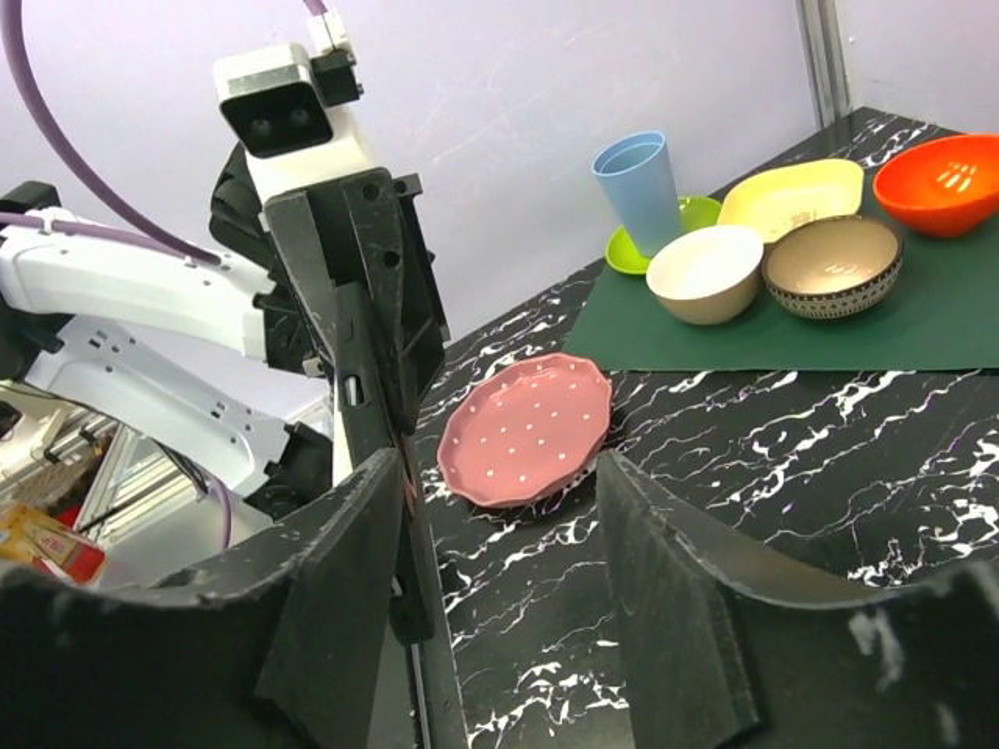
**Question:** What's the minimum gripper opening that fits around the cream bowl located at <703, 276>, in m? Reply in plain English.
**Answer:** Width-wise, the cream bowl located at <703, 276> comes in at 0.112m.

**Question:** Guess how far the cream bowl located at <703, 276> is from the lens. I need it in m. Reply in plain English.
**Answer:** From the look of it, the cream bowl located at <703, 276> is 0.640m from the camera.

